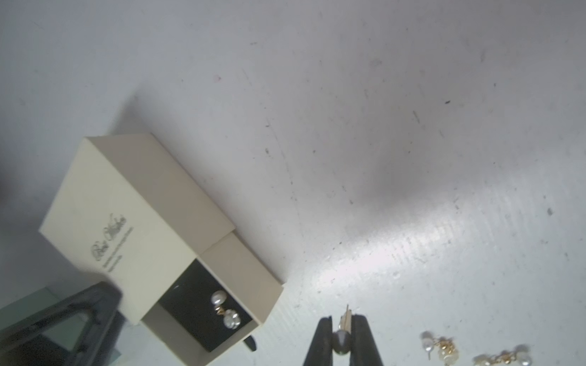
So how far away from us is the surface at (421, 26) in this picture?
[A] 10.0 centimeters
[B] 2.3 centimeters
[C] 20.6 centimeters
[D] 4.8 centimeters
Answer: A
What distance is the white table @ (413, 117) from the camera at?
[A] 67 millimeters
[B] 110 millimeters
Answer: B
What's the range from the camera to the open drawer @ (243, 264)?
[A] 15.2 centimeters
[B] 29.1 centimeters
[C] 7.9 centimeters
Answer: A
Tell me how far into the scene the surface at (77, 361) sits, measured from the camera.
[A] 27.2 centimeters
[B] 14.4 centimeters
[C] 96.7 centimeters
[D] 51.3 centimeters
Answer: B
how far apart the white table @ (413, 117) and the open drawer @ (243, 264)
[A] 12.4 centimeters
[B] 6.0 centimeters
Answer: A
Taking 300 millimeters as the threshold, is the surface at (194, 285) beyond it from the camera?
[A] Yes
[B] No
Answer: B
